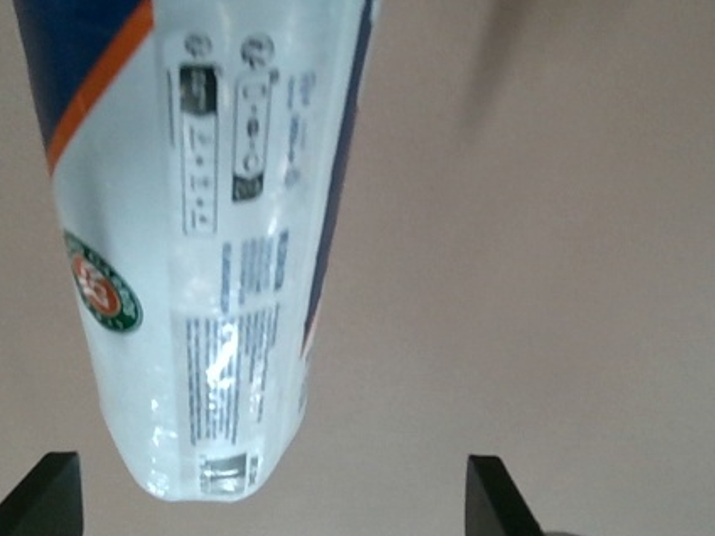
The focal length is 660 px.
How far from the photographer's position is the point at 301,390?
211 millimetres

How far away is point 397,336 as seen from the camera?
0.284 metres

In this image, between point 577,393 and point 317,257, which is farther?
point 577,393

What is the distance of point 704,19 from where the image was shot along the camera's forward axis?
18.9cm

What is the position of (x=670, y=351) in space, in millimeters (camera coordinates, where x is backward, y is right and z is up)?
(-310, 143, -38)

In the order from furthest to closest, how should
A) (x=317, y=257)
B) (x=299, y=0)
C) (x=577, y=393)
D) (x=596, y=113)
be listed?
1. (x=577, y=393)
2. (x=596, y=113)
3. (x=317, y=257)
4. (x=299, y=0)

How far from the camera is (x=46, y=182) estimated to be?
20.8 centimetres

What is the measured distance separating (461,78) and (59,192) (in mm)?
119

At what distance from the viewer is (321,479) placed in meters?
0.374

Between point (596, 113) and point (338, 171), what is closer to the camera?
point (338, 171)

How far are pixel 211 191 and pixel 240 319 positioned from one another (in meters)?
0.041

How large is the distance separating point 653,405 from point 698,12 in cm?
21.9

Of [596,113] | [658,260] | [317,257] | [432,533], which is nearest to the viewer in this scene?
[317,257]

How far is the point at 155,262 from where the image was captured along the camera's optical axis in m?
0.136

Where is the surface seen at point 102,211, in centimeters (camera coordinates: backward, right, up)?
(-13.0, -5.2, 1.2)

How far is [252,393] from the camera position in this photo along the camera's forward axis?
0.591 feet

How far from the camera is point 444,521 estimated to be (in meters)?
0.430

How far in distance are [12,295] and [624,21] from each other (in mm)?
232

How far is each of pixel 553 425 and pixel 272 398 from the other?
21.0 cm

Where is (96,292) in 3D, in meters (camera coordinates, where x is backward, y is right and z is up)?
(-0.153, -0.063, -0.006)

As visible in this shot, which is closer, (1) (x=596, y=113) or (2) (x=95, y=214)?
(2) (x=95, y=214)

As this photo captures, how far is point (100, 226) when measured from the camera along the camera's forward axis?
134 millimetres

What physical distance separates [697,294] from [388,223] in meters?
0.141
